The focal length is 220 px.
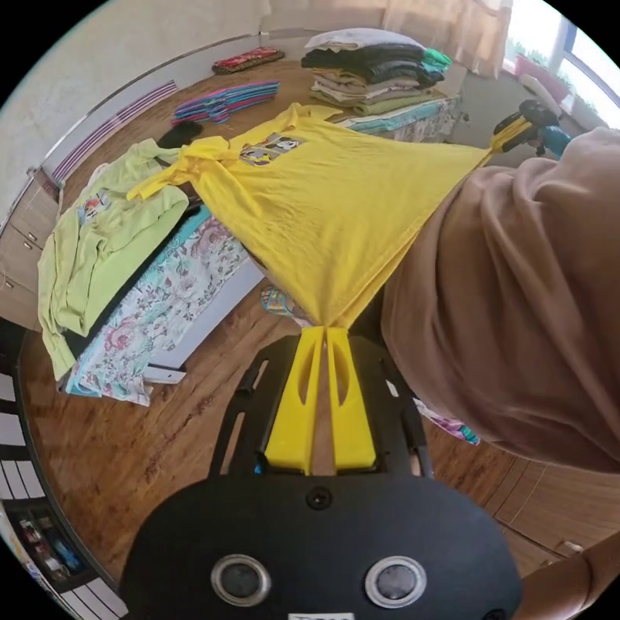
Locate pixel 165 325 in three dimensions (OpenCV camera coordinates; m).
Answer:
(-0.447, 0.039, 0.591)

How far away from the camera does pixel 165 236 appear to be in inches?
17.05

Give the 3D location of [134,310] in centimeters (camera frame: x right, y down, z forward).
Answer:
(-45.8, -0.7, 46.5)

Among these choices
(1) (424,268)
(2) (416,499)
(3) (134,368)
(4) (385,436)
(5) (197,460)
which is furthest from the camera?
(5) (197,460)

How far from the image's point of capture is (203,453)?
79.1 centimetres

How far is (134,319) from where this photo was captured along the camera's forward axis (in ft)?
1.565

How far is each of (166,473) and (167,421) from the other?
279mm

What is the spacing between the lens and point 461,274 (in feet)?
0.603

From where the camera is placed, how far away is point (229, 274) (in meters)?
0.730

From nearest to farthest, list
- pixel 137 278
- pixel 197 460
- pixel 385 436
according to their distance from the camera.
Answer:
pixel 385 436
pixel 137 278
pixel 197 460

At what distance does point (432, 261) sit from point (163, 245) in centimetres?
54.2

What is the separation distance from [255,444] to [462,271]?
22.6cm

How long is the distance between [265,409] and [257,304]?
3.199 ft

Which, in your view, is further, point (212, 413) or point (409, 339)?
point (212, 413)

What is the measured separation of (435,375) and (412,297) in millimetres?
87

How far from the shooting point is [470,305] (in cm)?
17.2

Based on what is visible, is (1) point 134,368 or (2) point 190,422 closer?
(1) point 134,368

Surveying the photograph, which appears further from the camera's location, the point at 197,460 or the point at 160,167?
the point at 197,460

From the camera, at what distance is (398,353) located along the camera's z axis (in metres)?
0.221

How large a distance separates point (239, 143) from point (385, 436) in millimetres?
741

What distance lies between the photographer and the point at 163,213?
414 mm

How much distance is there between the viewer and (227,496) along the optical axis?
0.042 meters

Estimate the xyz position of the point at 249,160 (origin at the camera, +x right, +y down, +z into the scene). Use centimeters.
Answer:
(-16.0, -38.3, 47.5)
